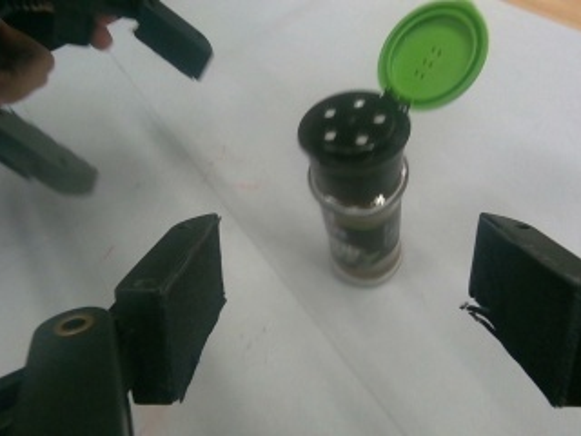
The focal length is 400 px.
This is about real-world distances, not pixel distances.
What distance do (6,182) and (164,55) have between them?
0.647 feet

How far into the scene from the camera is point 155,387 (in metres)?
0.072

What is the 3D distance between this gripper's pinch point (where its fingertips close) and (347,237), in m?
0.066

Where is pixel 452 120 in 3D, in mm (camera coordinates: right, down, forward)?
(115, -68, 271)

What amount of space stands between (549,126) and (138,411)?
301 mm

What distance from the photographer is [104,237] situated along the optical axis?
0.276 metres

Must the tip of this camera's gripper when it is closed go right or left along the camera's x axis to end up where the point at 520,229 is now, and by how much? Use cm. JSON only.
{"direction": "right", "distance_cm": 3.7}

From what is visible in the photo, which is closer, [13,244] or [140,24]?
[140,24]

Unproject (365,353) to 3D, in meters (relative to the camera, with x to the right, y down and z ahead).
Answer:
(0.039, 0.069, 0.200)

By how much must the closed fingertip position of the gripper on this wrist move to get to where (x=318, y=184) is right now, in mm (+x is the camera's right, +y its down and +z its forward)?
(-4, -20, 44)

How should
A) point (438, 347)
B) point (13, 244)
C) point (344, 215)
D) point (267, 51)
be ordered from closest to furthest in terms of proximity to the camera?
1. point (344, 215)
2. point (438, 347)
3. point (13, 244)
4. point (267, 51)

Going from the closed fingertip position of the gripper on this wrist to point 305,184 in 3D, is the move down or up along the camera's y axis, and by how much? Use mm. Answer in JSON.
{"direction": "up", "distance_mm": 29}

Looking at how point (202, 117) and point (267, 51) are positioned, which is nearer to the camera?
point (202, 117)

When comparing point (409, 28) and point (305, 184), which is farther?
point (305, 184)

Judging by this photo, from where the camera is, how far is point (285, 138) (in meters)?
0.294

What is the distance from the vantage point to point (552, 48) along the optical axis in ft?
0.949

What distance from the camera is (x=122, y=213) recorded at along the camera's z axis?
28.4 cm

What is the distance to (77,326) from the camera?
67 mm

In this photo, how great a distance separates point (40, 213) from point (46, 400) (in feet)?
0.962

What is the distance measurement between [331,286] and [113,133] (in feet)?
0.756

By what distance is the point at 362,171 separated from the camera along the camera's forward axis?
135mm

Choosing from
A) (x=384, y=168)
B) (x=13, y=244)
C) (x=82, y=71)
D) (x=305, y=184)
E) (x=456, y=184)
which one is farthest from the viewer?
(x=82, y=71)

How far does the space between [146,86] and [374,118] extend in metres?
0.288

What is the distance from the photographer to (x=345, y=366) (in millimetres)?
199

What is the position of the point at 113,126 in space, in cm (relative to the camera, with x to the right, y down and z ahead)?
(-14.9, -7.7, 34.0)

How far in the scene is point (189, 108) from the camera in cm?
33.5

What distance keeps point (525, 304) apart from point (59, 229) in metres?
0.299
